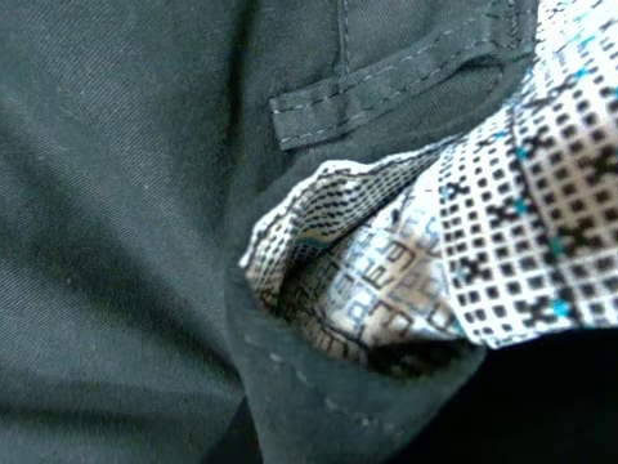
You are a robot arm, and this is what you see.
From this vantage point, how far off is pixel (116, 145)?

Estimated at 110 millimeters.

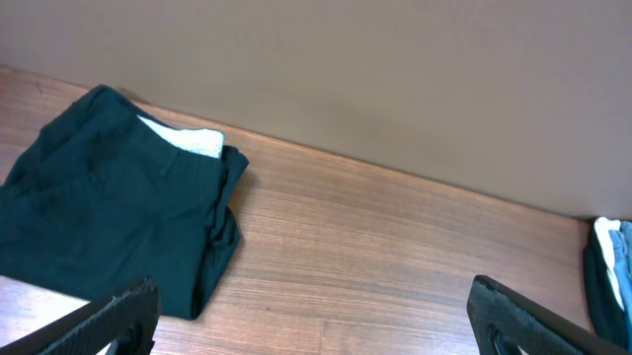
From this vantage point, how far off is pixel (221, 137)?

Estimated at 469 millimeters.

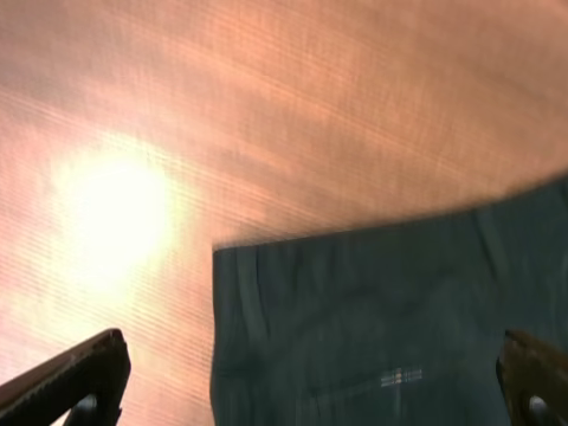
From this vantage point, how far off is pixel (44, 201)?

Estimated at 226 millimeters.

